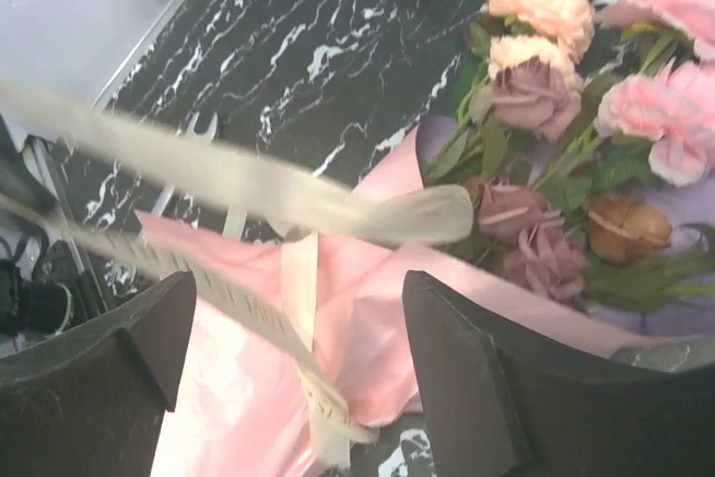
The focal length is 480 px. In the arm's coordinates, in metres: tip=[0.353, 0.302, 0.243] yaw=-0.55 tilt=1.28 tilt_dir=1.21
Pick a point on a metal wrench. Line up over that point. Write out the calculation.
Metal wrench: at (163, 202)
Spot straight below the gripper: (468, 339)
Gap right in the picture ≈ -0.314 m
Gap up in the picture ≈ 0.168 m
Picture right, in the arm's axes = (cos(yaw), sin(yaw)) = (cos(-0.55), sin(-0.55)) = (0.853, -0.523)
Picture up, in the arm's axes = (-sin(yaw), cos(yaw)) = (0.523, 0.853)
Move = gap right × picture right + gap up × picture up = -0.314 × (0.853, -0.523) + 0.168 × (0.523, 0.853) = (-0.180, 0.308) m
New position = tip + move = (0.353, 0.302) + (-0.180, 0.308) = (0.173, 0.610) m
Length of the move = √((-0.180)² + 0.308²) = 0.357 m
Lined up before moving (within 0.02 m)? 0.357 ≥ 0.02, so no
